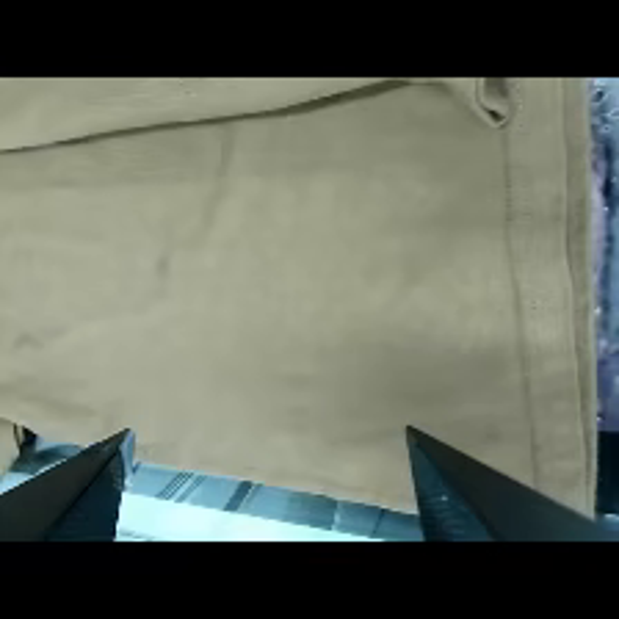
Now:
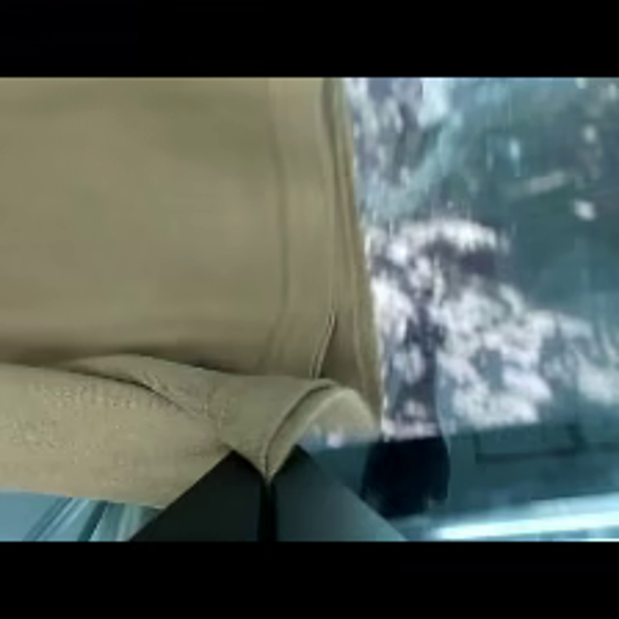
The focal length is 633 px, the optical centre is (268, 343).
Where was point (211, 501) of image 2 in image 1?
on the gripper
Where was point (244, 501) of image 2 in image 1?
on the gripper
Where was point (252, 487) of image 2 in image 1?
on the gripper
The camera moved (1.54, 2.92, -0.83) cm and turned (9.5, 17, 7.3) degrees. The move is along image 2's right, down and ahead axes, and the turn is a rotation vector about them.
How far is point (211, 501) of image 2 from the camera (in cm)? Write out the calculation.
In image 1: it moves with the camera, so can't triangulate
Estimated depth ≈ 14.2 cm
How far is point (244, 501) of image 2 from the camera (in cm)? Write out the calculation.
In image 1: it moves with the camera, so can't triangulate
Estimated depth ≈ 14.5 cm
